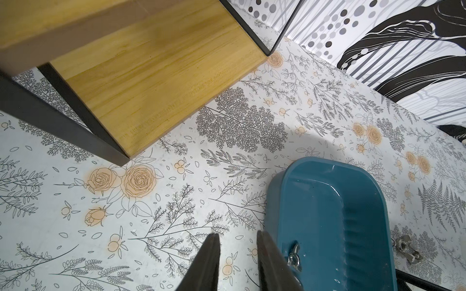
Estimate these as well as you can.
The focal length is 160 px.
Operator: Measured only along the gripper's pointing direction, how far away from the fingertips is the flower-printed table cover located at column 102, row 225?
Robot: The flower-printed table cover located at column 102, row 225: 66 mm.
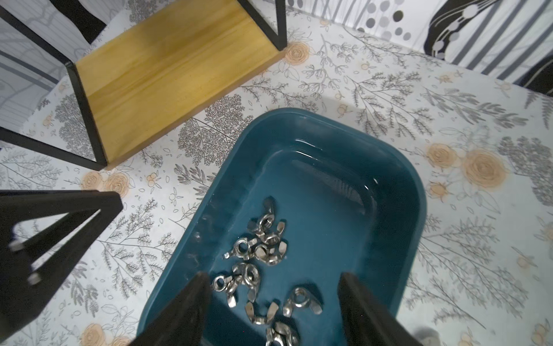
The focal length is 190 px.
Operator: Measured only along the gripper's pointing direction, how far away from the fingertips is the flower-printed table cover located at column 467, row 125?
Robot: The flower-printed table cover located at column 467, row 125: 163 mm.
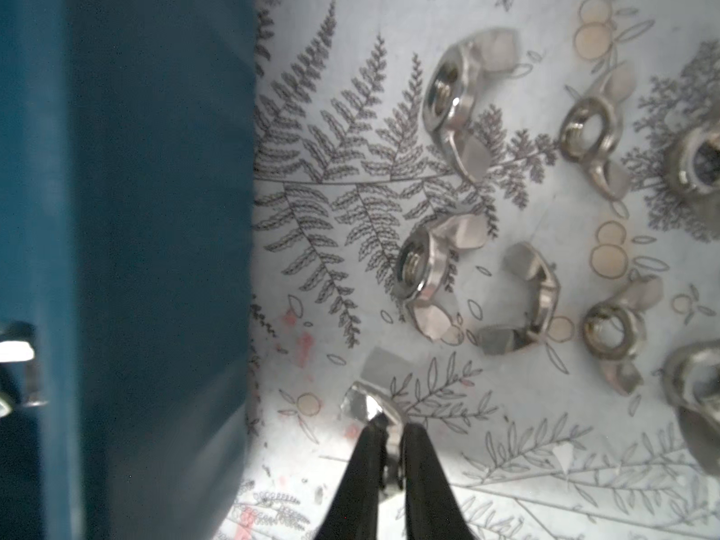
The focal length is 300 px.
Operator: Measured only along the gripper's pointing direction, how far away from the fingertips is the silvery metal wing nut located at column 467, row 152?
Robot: The silvery metal wing nut located at column 467, row 152: 27 mm.
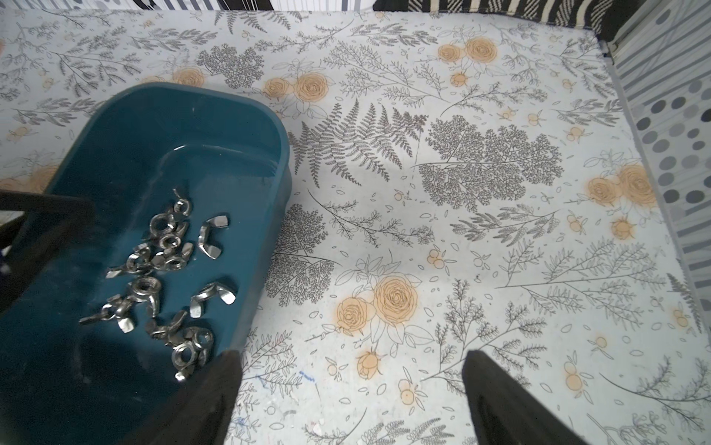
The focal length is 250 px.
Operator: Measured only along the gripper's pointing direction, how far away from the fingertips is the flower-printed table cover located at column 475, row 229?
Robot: The flower-printed table cover located at column 475, row 229: 153 mm.
